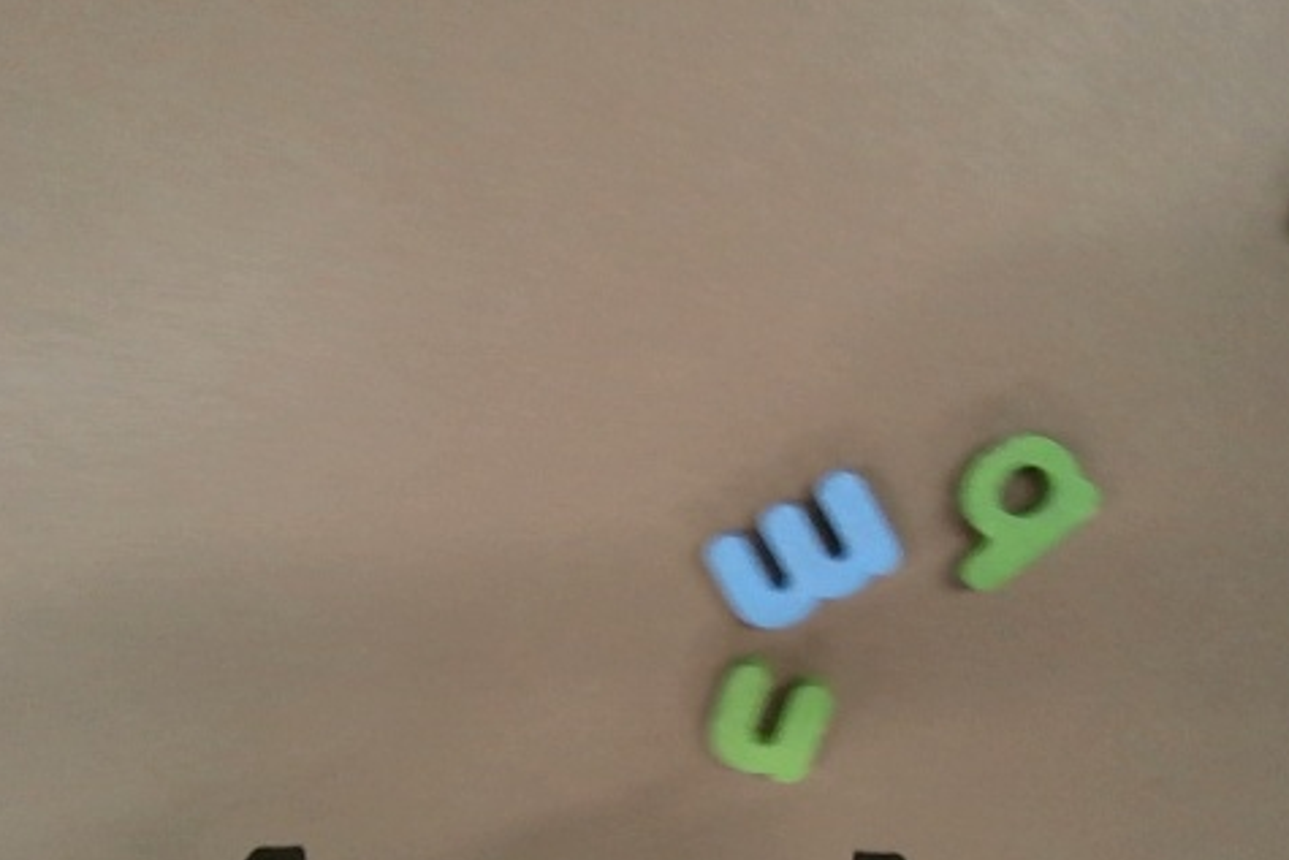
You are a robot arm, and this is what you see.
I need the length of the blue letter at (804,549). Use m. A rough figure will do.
0.04
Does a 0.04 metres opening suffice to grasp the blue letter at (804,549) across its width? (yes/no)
Yes.
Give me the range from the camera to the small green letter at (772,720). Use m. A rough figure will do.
0.24
